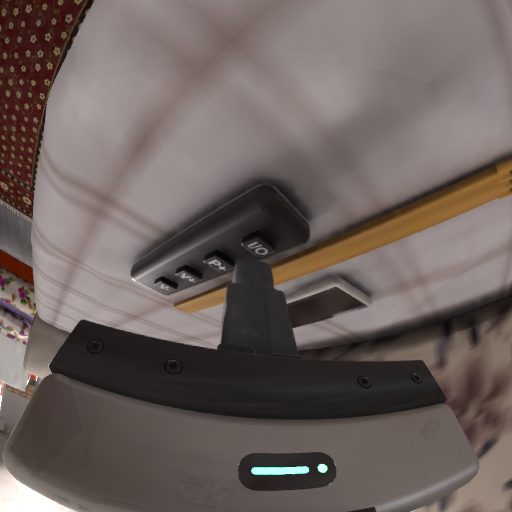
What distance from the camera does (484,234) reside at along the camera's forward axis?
155mm

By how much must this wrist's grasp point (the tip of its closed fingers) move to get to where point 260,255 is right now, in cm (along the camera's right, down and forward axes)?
(0.6, -1.2, 0.4)

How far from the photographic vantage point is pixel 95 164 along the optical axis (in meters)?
0.14

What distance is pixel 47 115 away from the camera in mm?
107

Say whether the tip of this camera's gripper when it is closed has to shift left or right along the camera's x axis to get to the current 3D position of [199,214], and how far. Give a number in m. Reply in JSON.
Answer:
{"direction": "left", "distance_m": 0.036}

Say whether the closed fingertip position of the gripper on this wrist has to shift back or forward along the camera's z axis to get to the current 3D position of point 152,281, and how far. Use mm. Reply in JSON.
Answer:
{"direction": "forward", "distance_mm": 67}

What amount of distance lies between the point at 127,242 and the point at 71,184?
0.08 meters

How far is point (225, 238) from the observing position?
15.6cm

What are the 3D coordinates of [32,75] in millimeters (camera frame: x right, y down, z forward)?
(-624, -504, 384)

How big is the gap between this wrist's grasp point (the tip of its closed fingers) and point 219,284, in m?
0.11

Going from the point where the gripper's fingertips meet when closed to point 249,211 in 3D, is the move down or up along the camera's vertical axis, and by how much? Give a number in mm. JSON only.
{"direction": "up", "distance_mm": 35}

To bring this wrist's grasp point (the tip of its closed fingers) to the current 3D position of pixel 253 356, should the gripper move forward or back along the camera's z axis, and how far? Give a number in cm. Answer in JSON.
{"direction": "back", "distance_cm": 8.9}

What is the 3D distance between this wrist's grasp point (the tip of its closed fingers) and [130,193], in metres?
0.10

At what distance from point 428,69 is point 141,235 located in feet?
0.73

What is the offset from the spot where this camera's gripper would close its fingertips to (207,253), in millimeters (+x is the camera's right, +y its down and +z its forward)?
(-30, -13, 19)

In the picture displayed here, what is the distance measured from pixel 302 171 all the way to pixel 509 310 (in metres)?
0.35

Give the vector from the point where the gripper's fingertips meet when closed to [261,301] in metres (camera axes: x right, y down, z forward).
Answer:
(0.005, 0.009, -0.041)

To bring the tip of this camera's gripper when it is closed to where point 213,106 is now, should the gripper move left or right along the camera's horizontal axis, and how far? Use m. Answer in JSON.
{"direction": "left", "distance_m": 0.017}

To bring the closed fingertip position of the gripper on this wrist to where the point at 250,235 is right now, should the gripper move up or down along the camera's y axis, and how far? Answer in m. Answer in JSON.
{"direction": "up", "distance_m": 0.023}

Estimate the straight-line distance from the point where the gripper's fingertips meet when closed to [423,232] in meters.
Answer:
0.13
